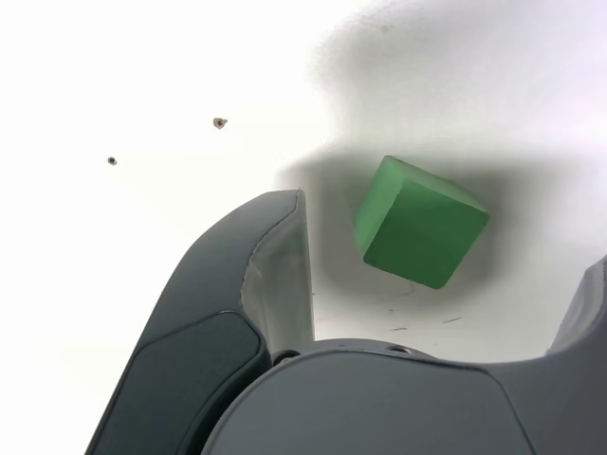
3D dist the point at (13, 247) to the point at (166, 233)	8.7cm
Euclidean distance the point at (411, 115) to the point at (487, 326)	13.6cm
sensor-to-point at (271, 186) distance	18.7cm
camera proximity the point at (13, 247) vs the point at (411, 115)	the point at (411, 115)
camera depth of the point at (497, 52)	16.1cm
depth of the point at (487, 326)	22.1cm
